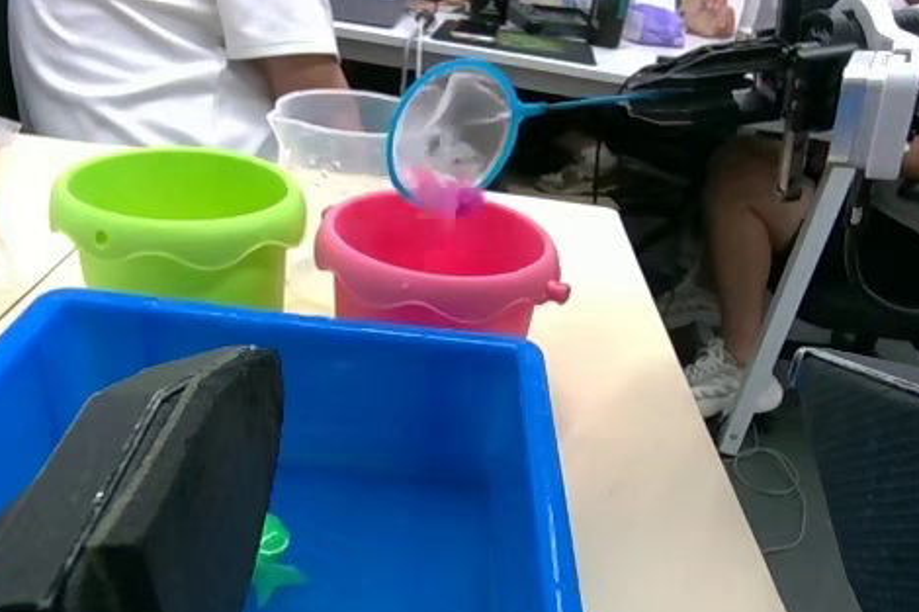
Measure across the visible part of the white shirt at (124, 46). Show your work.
Physical size ≈ 35.7 cm
Opposite edges: (10, 46), (335, 46)
Size in pixels = 335 - 10 = 325 px
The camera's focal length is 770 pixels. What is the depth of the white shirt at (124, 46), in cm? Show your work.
Depth = focal length * physical size / size in pixels = 770 * 35.7 / 325 = 84.6 cm
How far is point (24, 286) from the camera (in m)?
0.452
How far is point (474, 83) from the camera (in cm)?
36.6
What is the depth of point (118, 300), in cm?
29.9
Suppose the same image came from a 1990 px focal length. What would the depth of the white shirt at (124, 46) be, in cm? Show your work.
Depth = focal length * physical size / size in pixels = 1990 * 35.7 / 325 = 218.6 cm
